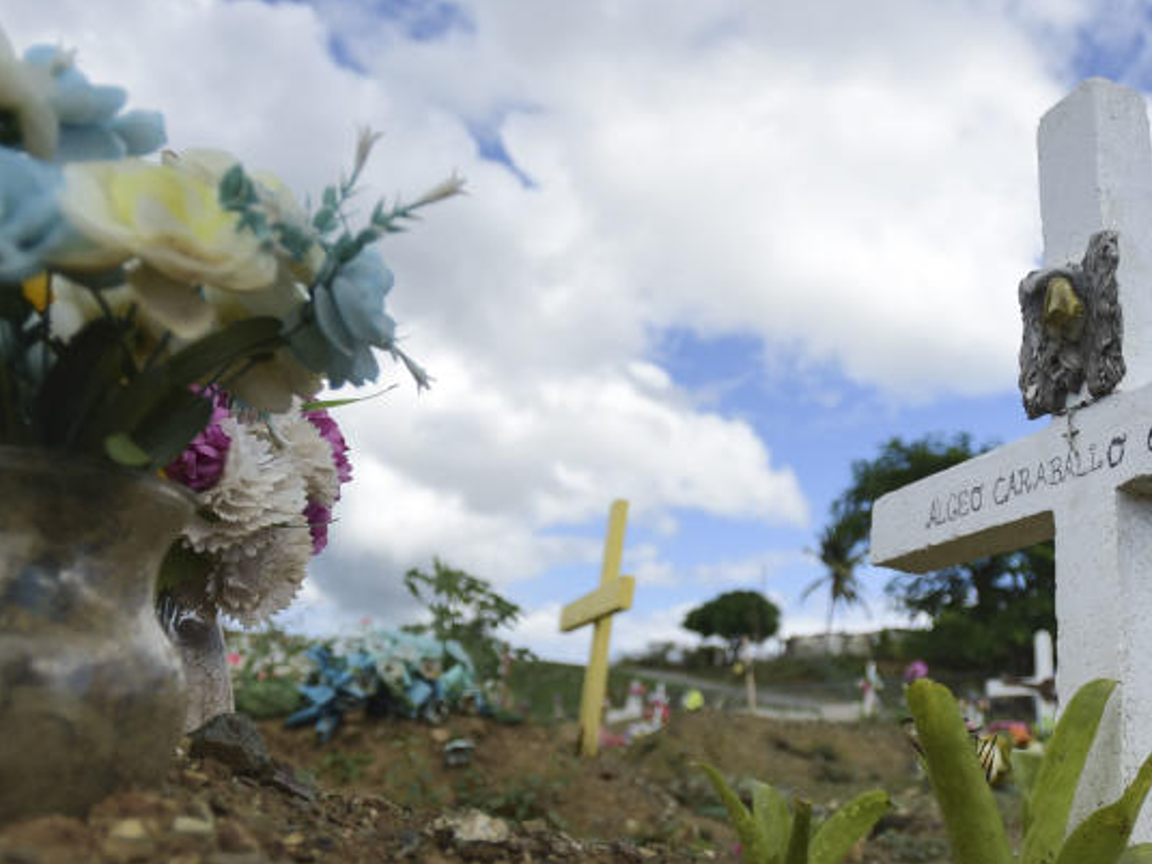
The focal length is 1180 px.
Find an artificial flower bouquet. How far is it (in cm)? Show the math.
Pixel: (255, 507)
Edges: (220, 610), (296, 410)
Apparent span = sqrt((296 - 220)^2 + (610 - 410)^2) = 214 px
Actual span ≈ 14.3 cm
Depth = focal length * actual span / apparent span = 1180 * 14.3 / 214 = 78.9 cm
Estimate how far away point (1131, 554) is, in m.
0.843
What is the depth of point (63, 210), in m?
0.468
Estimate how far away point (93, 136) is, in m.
0.523
